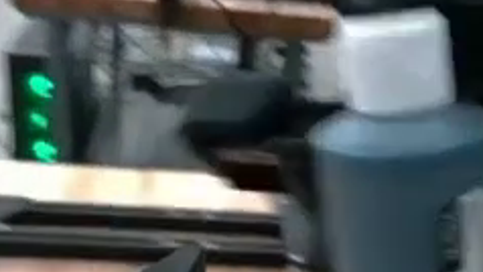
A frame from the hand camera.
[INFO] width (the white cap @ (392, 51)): 2.9 centimetres
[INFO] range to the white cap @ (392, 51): 17.1 centimetres
